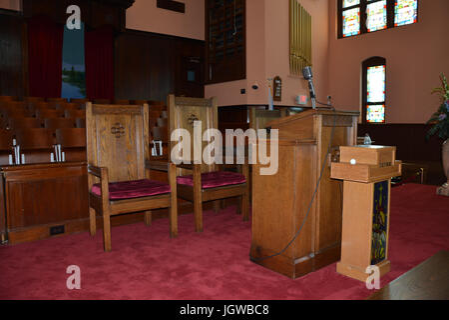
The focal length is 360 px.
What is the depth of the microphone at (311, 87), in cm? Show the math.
Edge pixels: (306, 65), (313, 108)
True size across the view ≈ 22.8 cm
Apparent size = √((313 - 306)² + (108 - 65)²) = 44 px
Depth = focal length × true size / apparent size = 360 × 22.8 / 44 = 186.5 cm
